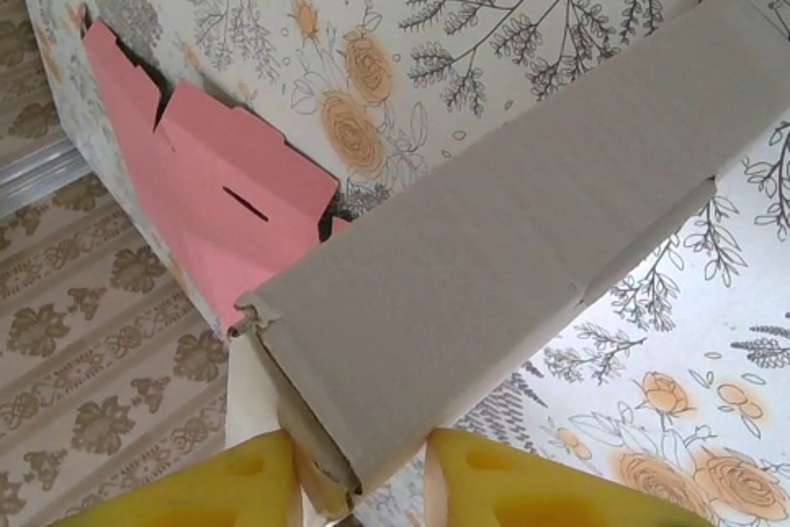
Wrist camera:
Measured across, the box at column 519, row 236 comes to 3.1 cm.
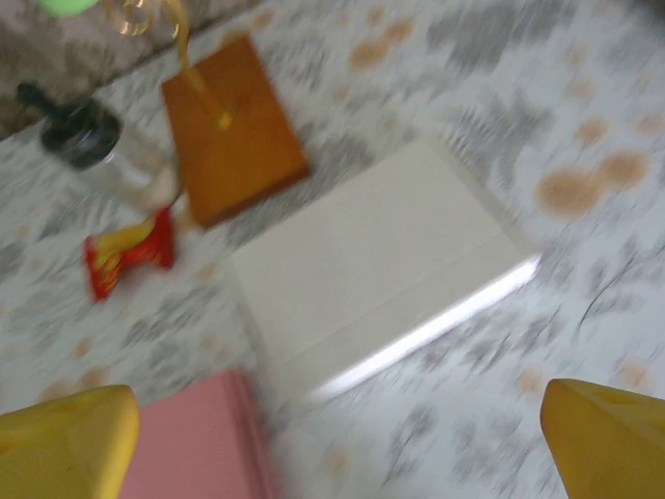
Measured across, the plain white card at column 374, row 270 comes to 13.4 cm.
